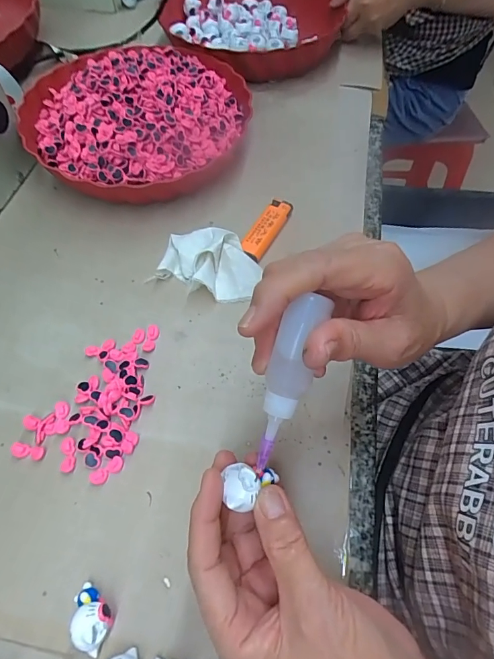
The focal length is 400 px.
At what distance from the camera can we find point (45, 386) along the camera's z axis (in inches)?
12.49

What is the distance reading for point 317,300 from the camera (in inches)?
7.29

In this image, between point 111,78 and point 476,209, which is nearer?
point 111,78

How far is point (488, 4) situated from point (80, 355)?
0.659 meters

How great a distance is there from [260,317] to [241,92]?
38.8 centimetres

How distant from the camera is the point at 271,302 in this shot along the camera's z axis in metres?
0.174

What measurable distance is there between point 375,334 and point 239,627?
148 millimetres

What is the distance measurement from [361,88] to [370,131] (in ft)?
0.260

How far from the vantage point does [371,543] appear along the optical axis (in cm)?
26.9

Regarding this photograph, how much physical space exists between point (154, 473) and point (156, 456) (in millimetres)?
11

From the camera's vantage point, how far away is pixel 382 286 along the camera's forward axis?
0.188 m

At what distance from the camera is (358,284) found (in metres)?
0.185

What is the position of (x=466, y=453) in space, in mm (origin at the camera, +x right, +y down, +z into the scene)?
(118, 67, 218)

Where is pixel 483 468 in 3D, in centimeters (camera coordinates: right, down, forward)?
(12.0, 7.1, 20.5)

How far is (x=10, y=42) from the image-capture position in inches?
20.11

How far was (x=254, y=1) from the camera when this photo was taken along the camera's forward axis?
2.032ft

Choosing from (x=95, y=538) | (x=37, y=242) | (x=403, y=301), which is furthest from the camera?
(x=37, y=242)

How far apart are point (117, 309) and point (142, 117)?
0.643 feet

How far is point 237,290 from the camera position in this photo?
1.180ft

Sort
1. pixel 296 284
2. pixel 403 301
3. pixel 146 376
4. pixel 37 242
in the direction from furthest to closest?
1. pixel 37 242
2. pixel 146 376
3. pixel 403 301
4. pixel 296 284

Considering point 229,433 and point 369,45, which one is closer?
point 229,433

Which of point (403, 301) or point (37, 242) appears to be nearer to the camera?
point (403, 301)

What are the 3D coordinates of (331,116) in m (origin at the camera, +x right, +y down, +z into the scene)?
(0.103, -0.259, 0.492)
